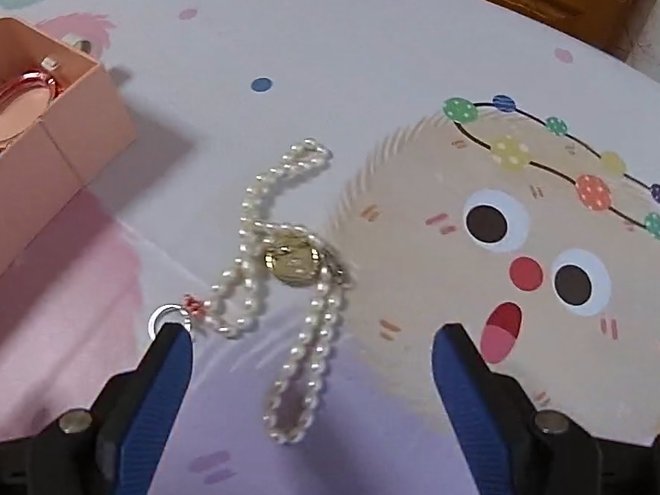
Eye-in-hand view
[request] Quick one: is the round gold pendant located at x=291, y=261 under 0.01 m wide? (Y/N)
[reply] N.
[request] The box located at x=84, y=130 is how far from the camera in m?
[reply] Around 0.179 m.
